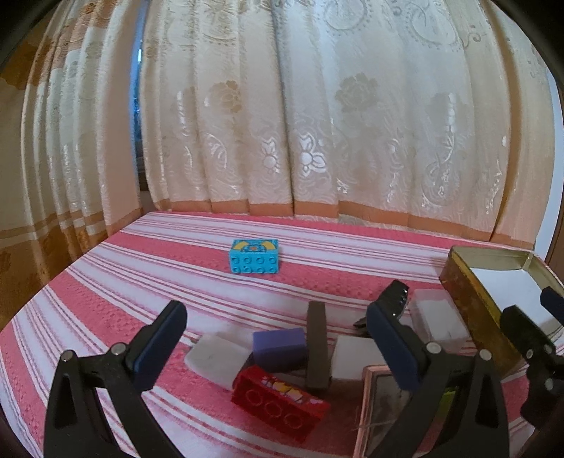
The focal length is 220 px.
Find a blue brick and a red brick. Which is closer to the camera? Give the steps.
Blue brick: at (254, 257), depth ≈ 27.5 cm
Red brick: at (279, 397), depth ≈ 10.9 cm
Comparison: 10.9 < 27.5
Closer: red brick
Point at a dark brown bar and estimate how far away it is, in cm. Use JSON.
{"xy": [317, 344], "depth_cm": 15.7}
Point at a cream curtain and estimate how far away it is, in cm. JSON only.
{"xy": [317, 123], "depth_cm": 32.7}
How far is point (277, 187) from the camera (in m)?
0.421
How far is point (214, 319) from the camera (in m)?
0.213
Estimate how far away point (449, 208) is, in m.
0.347
